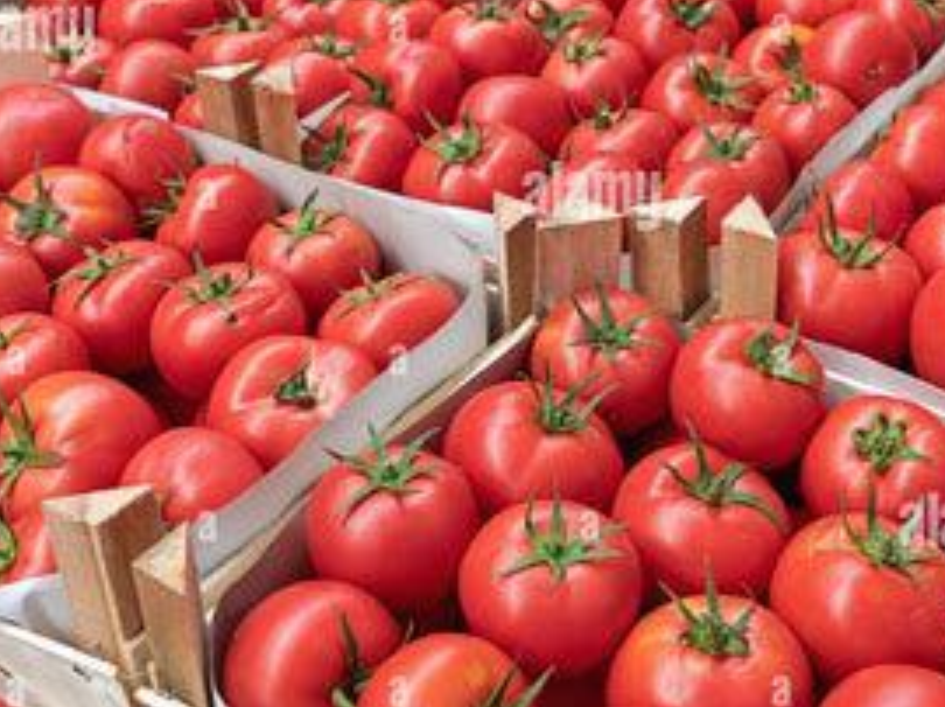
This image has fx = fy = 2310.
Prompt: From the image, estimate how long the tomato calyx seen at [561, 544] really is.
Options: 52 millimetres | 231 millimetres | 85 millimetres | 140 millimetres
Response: 52 millimetres

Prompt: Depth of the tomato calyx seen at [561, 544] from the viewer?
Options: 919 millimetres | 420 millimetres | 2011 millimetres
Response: 919 millimetres

